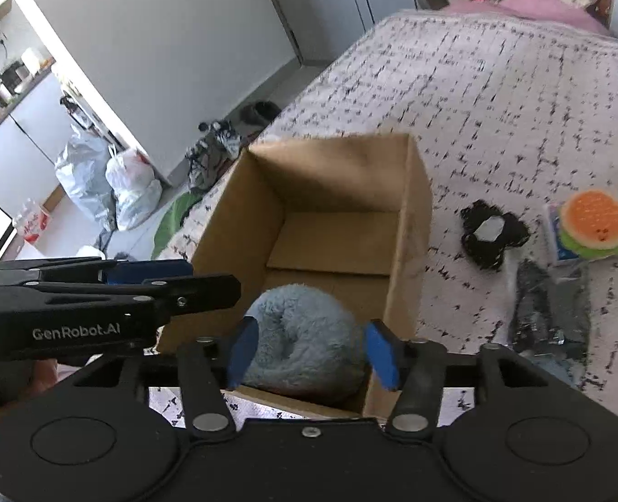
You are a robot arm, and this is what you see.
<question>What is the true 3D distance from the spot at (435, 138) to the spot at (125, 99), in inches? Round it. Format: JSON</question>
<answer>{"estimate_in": 46}</answer>
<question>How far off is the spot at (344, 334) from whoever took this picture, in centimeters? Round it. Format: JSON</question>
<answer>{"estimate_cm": 21}</answer>
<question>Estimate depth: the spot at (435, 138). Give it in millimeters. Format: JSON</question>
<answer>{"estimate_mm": 351}</answer>
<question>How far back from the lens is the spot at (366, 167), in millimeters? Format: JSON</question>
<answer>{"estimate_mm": 274}</answer>
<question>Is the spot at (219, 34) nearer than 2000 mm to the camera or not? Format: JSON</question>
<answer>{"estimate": true}</answer>
